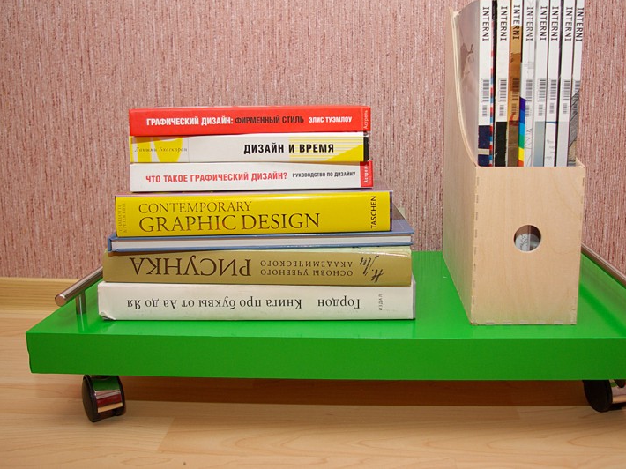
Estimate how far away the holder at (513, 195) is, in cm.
67.6
